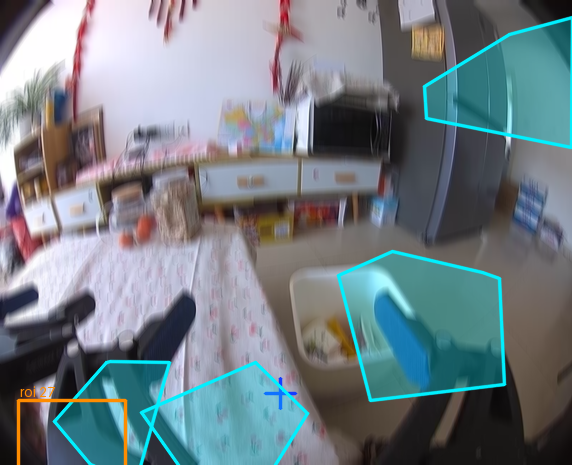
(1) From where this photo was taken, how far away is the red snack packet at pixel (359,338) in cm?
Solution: Around 46.3 cm.
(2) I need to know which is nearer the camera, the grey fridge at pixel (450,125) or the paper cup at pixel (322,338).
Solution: The paper cup is nearer.
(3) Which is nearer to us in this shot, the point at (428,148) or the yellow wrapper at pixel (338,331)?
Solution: The yellow wrapper at pixel (338,331) is nearer.
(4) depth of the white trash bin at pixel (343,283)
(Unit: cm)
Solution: Approximately 47.6 cm.
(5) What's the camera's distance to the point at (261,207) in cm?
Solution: I'd say 119.7 cm.
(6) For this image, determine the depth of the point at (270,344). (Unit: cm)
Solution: It's roughly 25.4 cm from the lens.
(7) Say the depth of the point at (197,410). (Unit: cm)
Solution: 16.0 cm from the camera.
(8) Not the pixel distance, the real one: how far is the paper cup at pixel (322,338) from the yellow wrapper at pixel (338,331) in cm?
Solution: approx 5.9 cm
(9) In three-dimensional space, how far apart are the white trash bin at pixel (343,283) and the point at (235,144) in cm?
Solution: ~85.1 cm
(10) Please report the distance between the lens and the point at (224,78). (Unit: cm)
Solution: Looks like 96.3 cm.
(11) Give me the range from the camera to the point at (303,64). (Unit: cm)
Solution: 100.3 cm.
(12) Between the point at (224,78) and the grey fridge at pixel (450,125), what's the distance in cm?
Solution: Roughly 120.9 cm.
